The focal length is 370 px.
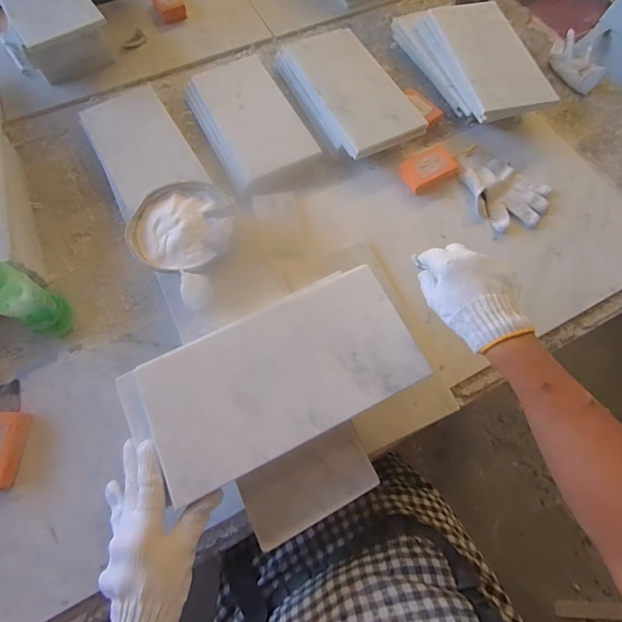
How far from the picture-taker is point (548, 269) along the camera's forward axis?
0.638 m

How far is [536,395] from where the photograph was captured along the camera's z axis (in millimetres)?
359

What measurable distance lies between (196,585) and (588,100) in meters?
1.226

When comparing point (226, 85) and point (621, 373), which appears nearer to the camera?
point (226, 85)

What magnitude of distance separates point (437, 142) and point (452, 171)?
0.095 meters

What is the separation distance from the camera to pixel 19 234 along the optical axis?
0.566 meters

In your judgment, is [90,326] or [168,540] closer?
[168,540]

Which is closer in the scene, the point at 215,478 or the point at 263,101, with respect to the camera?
the point at 215,478

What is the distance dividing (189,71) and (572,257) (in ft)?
2.782

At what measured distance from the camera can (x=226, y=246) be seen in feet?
1.662

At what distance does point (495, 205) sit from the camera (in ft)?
2.176

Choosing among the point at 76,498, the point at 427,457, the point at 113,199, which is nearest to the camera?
the point at 76,498

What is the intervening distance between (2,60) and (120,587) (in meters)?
1.014

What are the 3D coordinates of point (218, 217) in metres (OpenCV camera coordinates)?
(-0.133, -0.135, 0.506)

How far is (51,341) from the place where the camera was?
22.76 inches

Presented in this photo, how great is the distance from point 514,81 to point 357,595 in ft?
2.761

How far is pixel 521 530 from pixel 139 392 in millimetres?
1393

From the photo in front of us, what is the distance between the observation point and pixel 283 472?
1.465 ft

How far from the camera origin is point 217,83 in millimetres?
686

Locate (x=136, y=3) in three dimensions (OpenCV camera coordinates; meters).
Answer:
(-0.418, -0.736, 0.792)

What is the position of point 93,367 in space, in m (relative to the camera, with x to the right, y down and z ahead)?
(-0.338, 0.083, 0.568)

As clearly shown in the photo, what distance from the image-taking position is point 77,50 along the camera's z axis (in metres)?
0.677

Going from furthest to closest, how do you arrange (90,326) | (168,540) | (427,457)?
(427,457) > (90,326) > (168,540)
